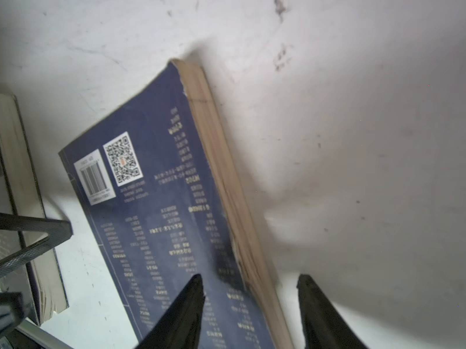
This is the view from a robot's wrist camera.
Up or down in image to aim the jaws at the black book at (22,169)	Up
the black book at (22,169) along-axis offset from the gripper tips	0.091 meters
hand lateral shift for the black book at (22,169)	0.192 meters left
